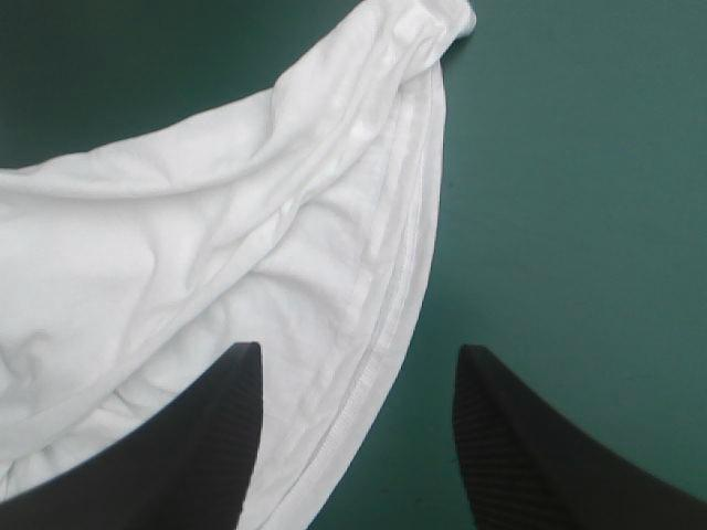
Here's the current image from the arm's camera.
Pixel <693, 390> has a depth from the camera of 28.8 cm.
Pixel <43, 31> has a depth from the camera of 34.5 cm.
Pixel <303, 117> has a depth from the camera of 31.5 cm.
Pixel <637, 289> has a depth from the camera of 29.5 cm.
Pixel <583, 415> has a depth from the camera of 29.3 cm.
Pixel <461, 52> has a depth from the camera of 31.8 cm.
